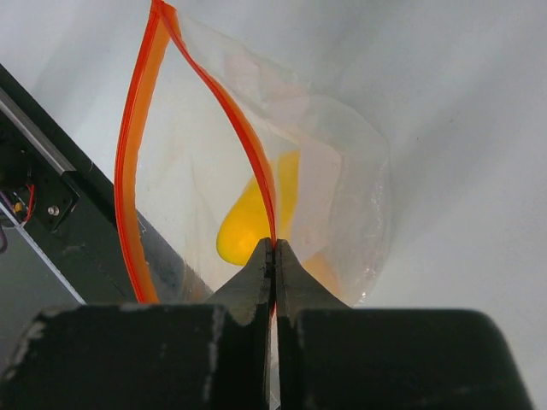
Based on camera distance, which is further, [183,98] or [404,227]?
[183,98]

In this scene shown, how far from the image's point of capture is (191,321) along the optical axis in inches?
1.40

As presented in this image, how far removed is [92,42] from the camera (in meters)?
0.427

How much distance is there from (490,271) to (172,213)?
35.5cm

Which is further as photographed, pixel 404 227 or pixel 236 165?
pixel 236 165

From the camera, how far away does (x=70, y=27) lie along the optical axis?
1.422 ft

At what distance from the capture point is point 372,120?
1.133 feet

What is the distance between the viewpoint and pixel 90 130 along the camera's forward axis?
44.2 centimetres

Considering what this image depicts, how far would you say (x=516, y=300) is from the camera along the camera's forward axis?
32.3 cm

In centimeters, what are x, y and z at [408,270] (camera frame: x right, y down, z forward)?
(13.6, 6.9, 34.8)

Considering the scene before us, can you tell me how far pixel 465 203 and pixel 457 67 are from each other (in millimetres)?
130

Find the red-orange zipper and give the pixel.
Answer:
[133,154]

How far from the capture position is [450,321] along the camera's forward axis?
3.5 centimetres

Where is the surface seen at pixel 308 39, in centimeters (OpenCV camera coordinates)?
(3.4, -17.1, 35.5)

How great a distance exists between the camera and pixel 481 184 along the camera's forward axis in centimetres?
32.3

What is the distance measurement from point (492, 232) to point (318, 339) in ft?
1.162

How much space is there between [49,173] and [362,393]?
538 millimetres

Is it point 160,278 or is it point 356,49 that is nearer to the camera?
point 356,49
